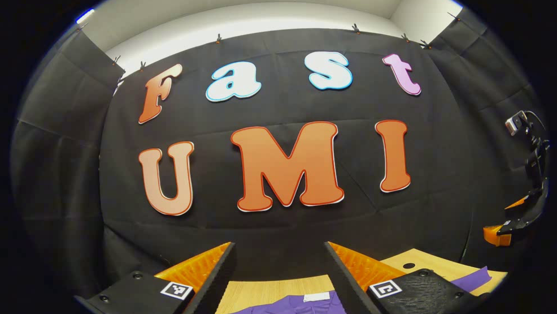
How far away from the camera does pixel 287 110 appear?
64.7 centimetres

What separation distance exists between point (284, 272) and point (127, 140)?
1042 millimetres

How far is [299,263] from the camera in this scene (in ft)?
1.980

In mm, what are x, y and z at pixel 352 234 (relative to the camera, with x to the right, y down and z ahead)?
(294, 343, 609)

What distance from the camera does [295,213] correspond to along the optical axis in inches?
23.74

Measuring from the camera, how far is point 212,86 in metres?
0.716

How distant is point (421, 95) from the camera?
65.7 cm

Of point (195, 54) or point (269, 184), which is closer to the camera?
point (269, 184)

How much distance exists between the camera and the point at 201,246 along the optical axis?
602 millimetres

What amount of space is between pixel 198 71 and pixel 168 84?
0.181 meters

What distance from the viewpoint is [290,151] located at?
0.613 meters

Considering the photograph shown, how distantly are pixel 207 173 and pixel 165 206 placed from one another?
27.2 cm

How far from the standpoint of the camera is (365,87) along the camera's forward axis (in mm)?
649

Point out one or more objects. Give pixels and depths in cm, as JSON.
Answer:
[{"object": "tabletop", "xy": [268, 289], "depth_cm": 54.7}]

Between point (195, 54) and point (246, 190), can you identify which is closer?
point (246, 190)

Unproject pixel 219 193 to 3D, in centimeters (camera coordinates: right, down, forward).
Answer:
(-21.2, 14.6, 61.2)

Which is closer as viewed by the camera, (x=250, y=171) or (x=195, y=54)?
(x=250, y=171)

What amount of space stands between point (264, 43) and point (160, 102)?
24.42 inches
